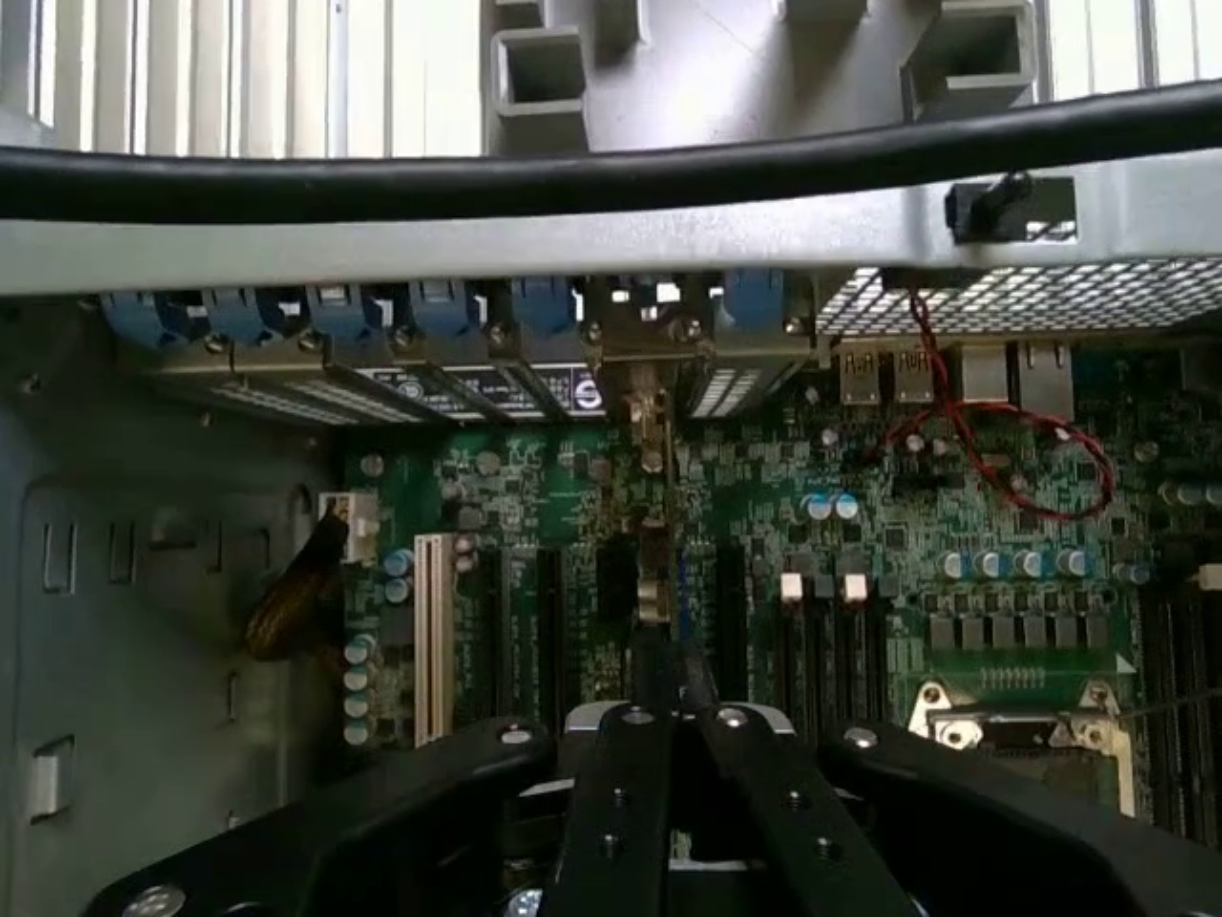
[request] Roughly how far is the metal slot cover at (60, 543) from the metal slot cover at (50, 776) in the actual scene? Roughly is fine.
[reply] 2 inches.
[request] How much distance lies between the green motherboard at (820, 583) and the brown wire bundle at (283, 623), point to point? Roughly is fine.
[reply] 6 inches.
